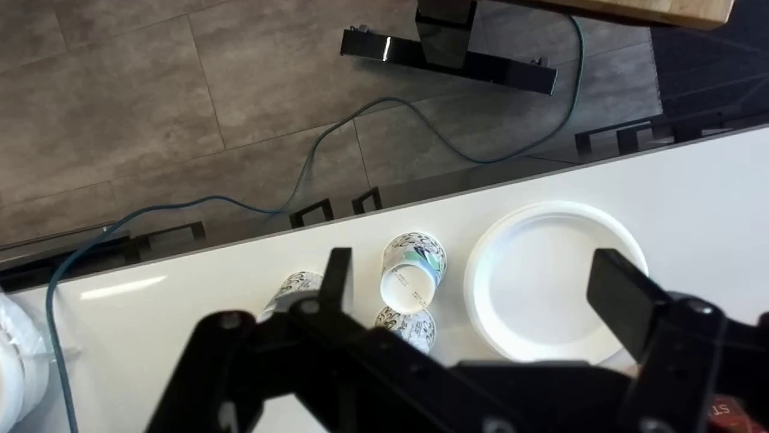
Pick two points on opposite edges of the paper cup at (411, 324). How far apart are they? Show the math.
Real size ≈ 8.0 cm
Edges: (383, 308), (435, 337)
Apparent size = √((435 − 383)² + (337 − 308)²) = 60 px
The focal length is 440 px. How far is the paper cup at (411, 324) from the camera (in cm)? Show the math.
Depth = focal length × real size ÷ apparent size = 440 × 8.0 ÷ 60 = 58.7 cm
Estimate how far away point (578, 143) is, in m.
1.159
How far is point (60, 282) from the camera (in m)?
0.683
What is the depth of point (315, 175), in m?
1.490
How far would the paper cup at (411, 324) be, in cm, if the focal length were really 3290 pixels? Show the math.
Depth = focal length × real size ÷ apparent size = 3290 × 8.0 ÷ 60 = 438.7 cm
